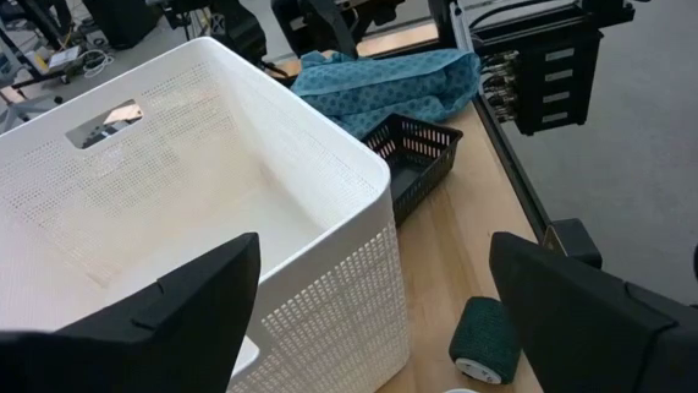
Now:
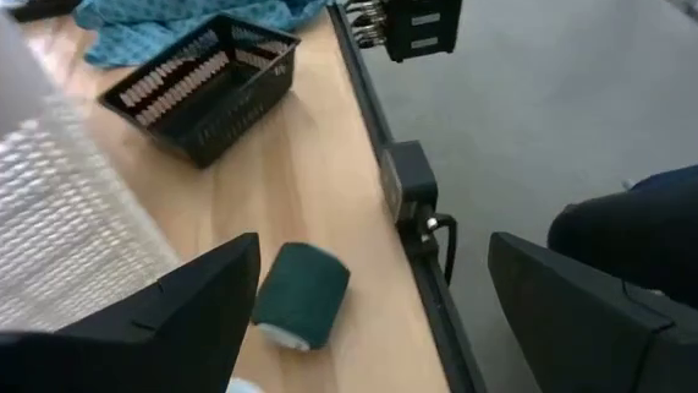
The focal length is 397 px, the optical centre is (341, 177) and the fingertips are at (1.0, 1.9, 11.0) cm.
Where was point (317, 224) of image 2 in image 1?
[488, 282]
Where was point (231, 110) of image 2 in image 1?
[413, 191]
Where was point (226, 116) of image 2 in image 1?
[409, 196]
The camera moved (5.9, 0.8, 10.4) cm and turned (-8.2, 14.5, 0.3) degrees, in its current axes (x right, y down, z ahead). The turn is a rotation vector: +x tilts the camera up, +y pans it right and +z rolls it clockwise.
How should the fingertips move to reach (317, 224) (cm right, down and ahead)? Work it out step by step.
In image 1: (488, 282)
Lens distortion: small
Without the rotation = (488, 282) rotated by (8.2, -14.5, -0.3) degrees = (379, 218)
Shift in x = 379 − 317 = 62 px
Pixels from centre = 379 − 341 = 38 px
Depth = (focal length × move right − pixels from centre × move ahead) ÷ shift = (397 × 5.9 − 38 × 10.4) ÷ 62 = (2342.3 − 395.2) ÷ 62 = 1947.1 ÷ 62 = 31.4 cm
Right of the camera = (x − centre x) × depth ÷ focal length = (317 − 341) × 31.4 ÷ 397 = -1.9 cm
Down from the camera = (y − centre y) × depth ÷ focal length = (224 − 177) × 31.4 ÷ 397 = 3.7 cm
From the fingertips = (right, down, depth) − fingertips = (-1.9, 3.7, 31.4) − (1.0, 1.9, 11.0) = (-2.9, 1.8, 20.4) cm
Between the fingers? no
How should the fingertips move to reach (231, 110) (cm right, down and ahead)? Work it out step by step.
In image 1: (413, 191)
Lens distortion: small
Without the rotation = (413, 191) rotated by (8.2, -14.5, -0.3) degrees = (312, 134)
Shift in x = 312 − 231 = 81 px
Pixels from centre = 312 − 341 = -29 px
Depth = (focal length × move right − pixels from centre × move ahead) ÷ shift = (397 × 5.9 − (-29) × 10.4) ÷ 81 = (2342.3 − (-301.6)) ÷ 81 = 2643.9 ÷ 81 = 32.6 cm
Right of the camera = (x − centre x) × depth ÷ focal length = (231 − 341) × 32.6 ÷ 397 = -9.0 cm
Down from the camera = (y − centre y) × depth ÷ focal length = (110 − 177) × 32.6 ÷ 397 = -5.5 cm
From the fingertips = (right, down, depth) − fingertips = (-9.0, -5.5, 32.6) − (1.0, 1.9, 11.0) = (-10.0, -7.4, 21.6) cm
Between the fingers? no
